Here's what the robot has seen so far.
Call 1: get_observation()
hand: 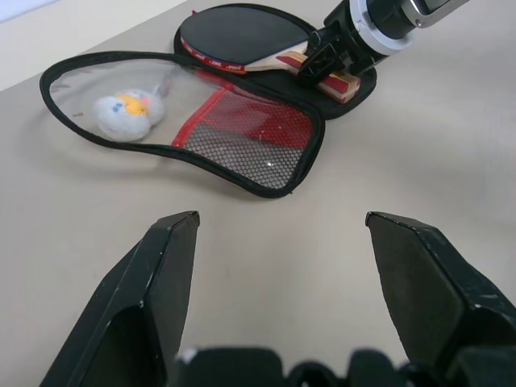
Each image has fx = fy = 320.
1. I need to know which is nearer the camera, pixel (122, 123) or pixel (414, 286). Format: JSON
{"result": "pixel (414, 286)"}
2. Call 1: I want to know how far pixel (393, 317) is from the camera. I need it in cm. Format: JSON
{"result_cm": 8.4}
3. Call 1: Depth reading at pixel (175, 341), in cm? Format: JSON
{"result_cm": 7.1}
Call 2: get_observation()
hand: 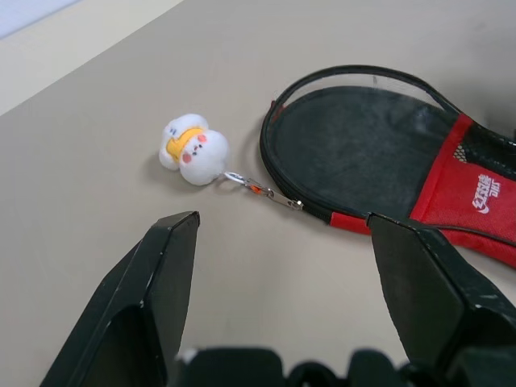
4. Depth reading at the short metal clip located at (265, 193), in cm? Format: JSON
{"result_cm": 25.2}
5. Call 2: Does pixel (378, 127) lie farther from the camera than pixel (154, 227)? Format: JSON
{"result": true}
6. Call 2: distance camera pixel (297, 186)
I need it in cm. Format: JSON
{"result_cm": 23.5}
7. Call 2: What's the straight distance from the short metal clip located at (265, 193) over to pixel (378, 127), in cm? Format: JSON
{"result_cm": 11.7}
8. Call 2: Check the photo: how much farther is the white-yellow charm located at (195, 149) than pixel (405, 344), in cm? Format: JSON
{"result_cm": 16.2}
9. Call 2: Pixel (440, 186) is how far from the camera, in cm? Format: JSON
{"result_cm": 23.6}
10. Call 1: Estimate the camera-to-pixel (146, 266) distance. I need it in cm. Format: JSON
{"result_cm": 6.5}
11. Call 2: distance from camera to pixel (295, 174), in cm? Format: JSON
{"result_cm": 24.4}
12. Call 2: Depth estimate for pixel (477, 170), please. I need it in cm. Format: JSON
{"result_cm": 24.2}
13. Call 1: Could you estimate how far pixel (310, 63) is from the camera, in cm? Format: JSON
{"result_cm": 30.1}
